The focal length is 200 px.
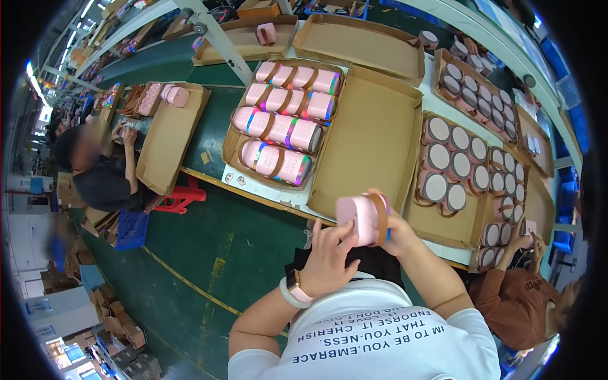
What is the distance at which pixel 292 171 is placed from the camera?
54.2 centimetres

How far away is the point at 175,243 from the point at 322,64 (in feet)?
5.840

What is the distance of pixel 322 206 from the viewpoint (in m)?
0.600

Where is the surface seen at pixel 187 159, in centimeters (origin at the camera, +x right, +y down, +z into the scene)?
(-47.4, -15.9, 73.6)

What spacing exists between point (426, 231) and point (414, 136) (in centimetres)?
31.6

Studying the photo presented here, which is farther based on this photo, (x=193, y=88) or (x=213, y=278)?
(x=213, y=278)

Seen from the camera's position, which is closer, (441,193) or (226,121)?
(441,193)

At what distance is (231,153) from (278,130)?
0.689ft

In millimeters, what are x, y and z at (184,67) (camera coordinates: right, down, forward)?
(-602, -692, 742)

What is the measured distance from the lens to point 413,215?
22.29 inches

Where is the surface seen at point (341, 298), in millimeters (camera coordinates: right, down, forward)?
(81, 190, 321)

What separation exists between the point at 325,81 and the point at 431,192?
467 mm

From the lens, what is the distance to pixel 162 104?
0.749 metres

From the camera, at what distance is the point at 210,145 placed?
0.713 m

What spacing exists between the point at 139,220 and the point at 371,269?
203.9 centimetres

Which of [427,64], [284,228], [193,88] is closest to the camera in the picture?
[427,64]

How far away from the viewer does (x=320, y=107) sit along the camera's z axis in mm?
540

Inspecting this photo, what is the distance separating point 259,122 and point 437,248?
72.9 centimetres

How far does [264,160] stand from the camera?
1.828ft

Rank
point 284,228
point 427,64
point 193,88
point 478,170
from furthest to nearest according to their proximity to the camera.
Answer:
point 284,228 → point 193,88 → point 427,64 → point 478,170

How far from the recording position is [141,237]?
1500mm

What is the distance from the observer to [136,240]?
142.7 cm

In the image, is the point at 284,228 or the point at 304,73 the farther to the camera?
the point at 284,228
